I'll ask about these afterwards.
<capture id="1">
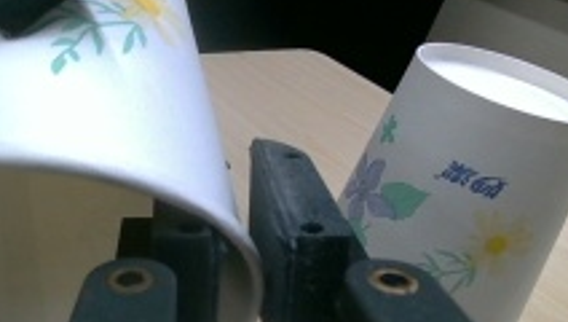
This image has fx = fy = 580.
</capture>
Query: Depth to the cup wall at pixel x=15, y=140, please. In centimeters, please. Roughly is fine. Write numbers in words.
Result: six centimetres
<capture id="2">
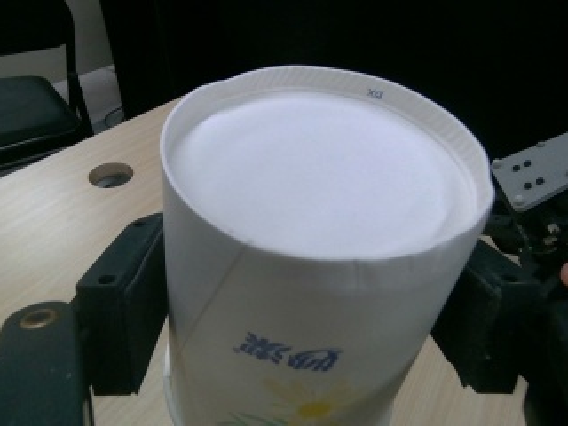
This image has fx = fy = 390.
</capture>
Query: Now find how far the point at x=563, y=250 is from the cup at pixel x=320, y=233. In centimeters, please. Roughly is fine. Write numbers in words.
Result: twenty-nine centimetres
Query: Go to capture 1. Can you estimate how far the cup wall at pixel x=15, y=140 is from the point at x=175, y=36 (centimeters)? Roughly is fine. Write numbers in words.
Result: five centimetres
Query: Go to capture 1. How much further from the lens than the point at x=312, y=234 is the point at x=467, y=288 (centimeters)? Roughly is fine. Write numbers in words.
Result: nine centimetres
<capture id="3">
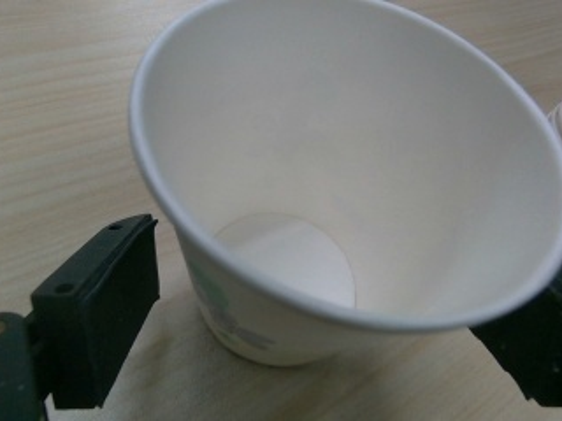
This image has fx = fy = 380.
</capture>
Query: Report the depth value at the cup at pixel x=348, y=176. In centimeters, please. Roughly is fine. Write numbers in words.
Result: twelve centimetres
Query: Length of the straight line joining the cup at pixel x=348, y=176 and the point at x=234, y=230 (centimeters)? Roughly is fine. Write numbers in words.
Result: five centimetres
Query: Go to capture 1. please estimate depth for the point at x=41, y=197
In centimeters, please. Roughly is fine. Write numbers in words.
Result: sixteen centimetres
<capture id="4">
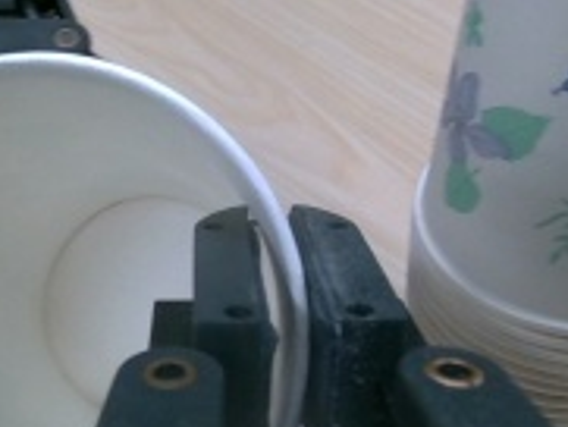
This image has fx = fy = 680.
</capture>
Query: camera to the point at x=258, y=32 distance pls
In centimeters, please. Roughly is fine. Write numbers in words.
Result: forty-two centimetres
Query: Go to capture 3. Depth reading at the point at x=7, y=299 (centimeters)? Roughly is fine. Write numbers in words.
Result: eleven centimetres
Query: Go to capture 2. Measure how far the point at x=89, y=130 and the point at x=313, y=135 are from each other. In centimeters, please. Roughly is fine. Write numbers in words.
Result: one hundred ten centimetres
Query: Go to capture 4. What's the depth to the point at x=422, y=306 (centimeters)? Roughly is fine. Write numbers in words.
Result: eighteen centimetres
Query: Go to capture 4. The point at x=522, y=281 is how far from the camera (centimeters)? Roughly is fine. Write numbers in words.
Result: fifteen centimetres
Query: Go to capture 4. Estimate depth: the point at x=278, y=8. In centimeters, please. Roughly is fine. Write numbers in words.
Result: forty-three centimetres
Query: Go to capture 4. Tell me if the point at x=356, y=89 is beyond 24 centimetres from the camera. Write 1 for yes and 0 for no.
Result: 1
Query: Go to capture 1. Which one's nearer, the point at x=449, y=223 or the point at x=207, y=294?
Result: the point at x=207, y=294
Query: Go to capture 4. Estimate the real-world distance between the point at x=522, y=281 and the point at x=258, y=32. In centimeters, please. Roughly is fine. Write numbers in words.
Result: thirty centimetres
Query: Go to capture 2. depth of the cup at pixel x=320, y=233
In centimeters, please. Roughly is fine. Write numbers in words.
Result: six centimetres
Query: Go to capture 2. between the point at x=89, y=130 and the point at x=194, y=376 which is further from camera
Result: the point at x=89, y=130
